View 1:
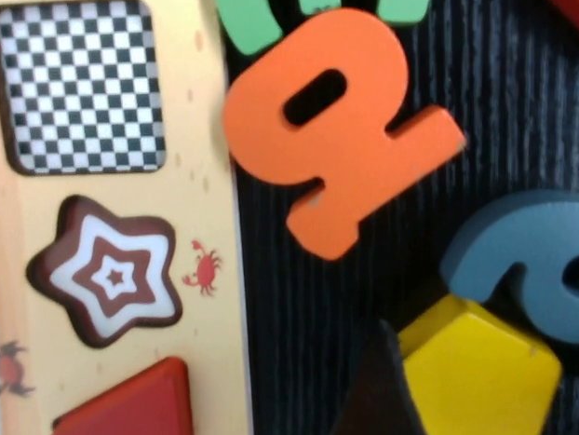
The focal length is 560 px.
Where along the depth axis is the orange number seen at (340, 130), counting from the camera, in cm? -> about 11 centimeters
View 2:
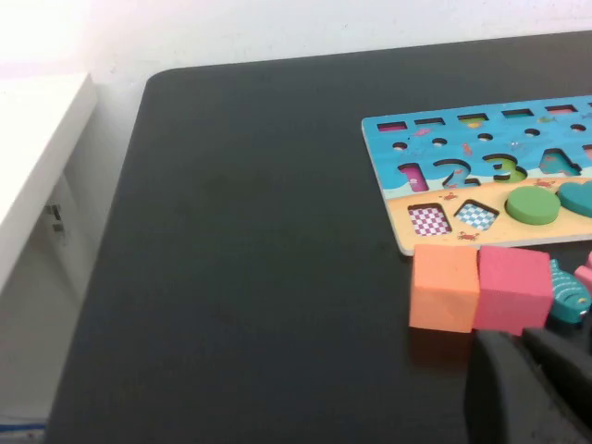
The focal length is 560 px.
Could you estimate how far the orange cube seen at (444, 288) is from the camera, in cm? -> about 34 centimeters
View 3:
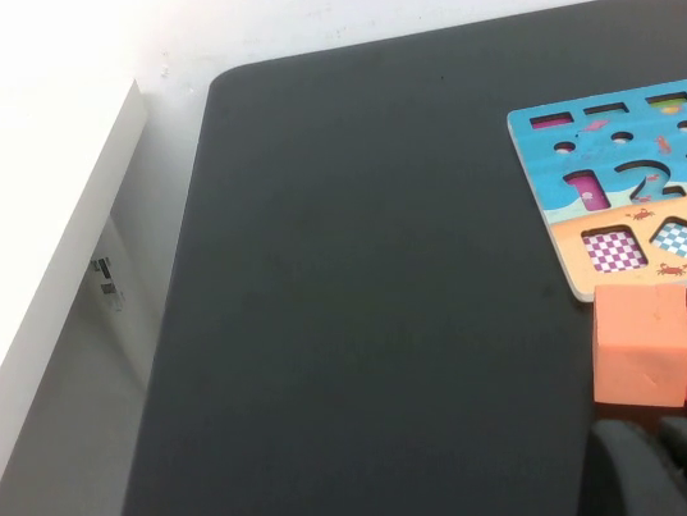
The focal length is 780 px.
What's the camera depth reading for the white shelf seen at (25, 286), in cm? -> about 50 centimeters
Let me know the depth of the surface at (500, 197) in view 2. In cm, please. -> about 47 centimeters
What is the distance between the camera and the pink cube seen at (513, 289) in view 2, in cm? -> about 33 centimeters
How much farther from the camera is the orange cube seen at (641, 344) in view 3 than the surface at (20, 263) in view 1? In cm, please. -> 21 centimeters
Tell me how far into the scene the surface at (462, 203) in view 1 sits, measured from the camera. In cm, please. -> about 12 centimeters
